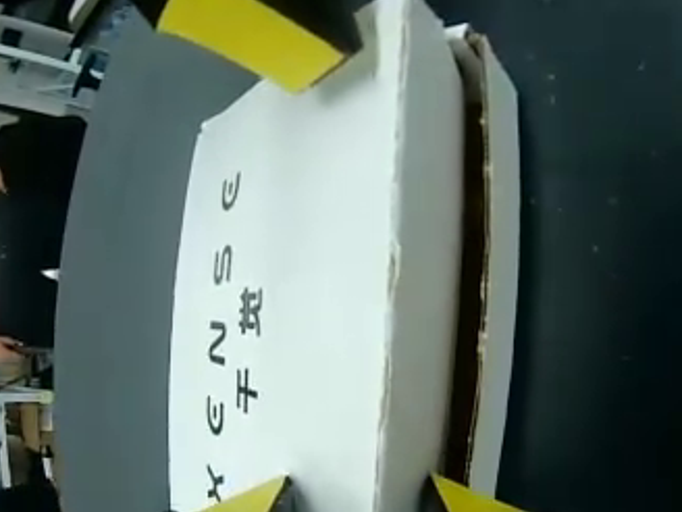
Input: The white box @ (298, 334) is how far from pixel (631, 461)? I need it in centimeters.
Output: About 10.7 cm
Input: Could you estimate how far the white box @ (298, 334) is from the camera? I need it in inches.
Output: About 4.6 in
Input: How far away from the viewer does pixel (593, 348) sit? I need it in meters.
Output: About 0.116 m
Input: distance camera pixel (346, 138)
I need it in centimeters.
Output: About 11.3 cm
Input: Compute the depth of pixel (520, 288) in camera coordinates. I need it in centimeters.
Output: About 13.5 cm
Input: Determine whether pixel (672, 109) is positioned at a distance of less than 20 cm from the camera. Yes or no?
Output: Yes
